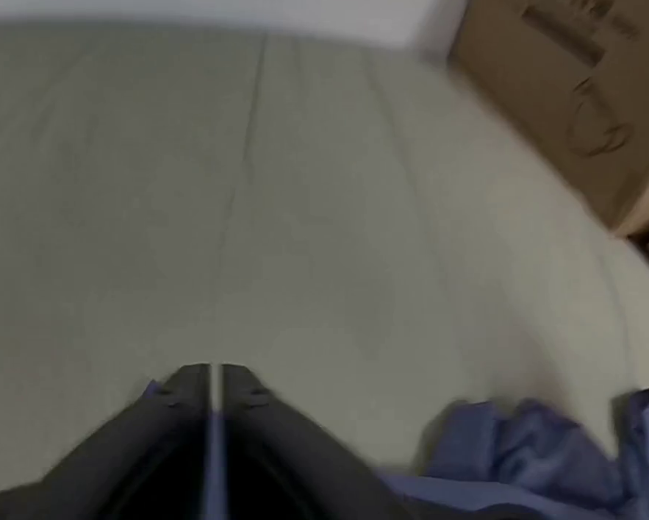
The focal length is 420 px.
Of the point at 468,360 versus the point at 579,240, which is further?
the point at 579,240

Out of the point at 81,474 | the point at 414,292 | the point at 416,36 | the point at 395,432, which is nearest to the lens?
the point at 81,474

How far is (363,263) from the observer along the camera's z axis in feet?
1.26

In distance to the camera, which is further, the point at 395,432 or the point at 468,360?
the point at 468,360

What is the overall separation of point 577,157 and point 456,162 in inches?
10.69

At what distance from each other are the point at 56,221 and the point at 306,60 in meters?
0.52

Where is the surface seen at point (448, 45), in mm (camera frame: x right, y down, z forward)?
(339, -515, 939)

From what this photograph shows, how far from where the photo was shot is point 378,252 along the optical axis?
400 millimetres

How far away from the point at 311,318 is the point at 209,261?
0.09 metres

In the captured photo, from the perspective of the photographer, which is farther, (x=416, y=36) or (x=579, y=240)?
(x=416, y=36)

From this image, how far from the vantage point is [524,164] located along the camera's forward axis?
636 mm

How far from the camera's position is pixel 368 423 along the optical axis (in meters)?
0.29

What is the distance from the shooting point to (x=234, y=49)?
2.004 feet

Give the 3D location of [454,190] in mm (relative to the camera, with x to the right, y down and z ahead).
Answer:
(166, -81, 511)

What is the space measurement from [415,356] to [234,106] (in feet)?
1.20

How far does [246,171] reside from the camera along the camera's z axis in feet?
1.37

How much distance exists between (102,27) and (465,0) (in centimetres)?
82.4

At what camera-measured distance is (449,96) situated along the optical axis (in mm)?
727

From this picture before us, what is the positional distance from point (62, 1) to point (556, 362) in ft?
3.15

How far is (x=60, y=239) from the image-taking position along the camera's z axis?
0.958ft

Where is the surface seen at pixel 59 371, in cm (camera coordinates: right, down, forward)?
(-16.8, 8.2, 23.2)

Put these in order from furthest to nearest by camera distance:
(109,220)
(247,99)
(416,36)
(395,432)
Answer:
(416,36) > (247,99) > (109,220) > (395,432)

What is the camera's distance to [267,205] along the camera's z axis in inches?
15.47
